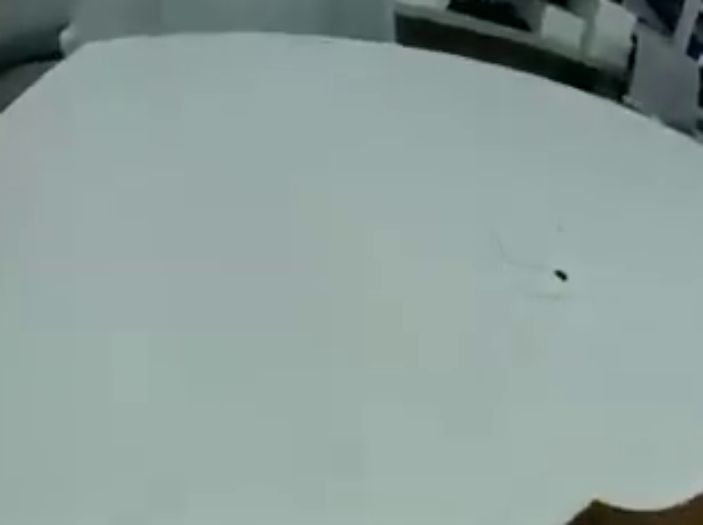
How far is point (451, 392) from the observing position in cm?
20.9

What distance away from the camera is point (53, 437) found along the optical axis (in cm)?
15.7

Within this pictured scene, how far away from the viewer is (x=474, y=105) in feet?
1.816

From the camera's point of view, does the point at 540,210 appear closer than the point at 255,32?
Yes

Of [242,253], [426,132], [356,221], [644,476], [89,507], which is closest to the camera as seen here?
[89,507]

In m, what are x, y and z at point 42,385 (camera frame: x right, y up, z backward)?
(-0.135, -0.048, -0.175)

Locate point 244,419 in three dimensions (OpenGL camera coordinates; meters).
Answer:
(-0.042, -0.062, -0.181)

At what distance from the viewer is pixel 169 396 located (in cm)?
18.3

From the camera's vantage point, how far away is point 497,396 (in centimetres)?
21.2

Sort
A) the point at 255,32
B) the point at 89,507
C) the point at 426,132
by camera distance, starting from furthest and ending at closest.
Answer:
the point at 255,32 > the point at 426,132 > the point at 89,507

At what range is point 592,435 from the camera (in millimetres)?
203

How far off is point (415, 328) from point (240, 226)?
0.120 metres

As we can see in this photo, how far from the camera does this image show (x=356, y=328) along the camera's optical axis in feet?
0.758

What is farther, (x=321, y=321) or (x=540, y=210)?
(x=540, y=210)

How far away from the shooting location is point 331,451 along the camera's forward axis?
0.579 ft

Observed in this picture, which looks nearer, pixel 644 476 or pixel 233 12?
pixel 644 476

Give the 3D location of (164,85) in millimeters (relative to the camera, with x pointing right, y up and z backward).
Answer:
(-194, 203, -477)

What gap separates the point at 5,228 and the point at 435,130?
1.231 feet

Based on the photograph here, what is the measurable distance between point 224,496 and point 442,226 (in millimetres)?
224

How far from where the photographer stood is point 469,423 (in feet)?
0.647

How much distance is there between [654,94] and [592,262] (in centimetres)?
208.2

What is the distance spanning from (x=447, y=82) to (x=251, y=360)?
0.533 m

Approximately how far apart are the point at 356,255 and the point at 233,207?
8.5cm
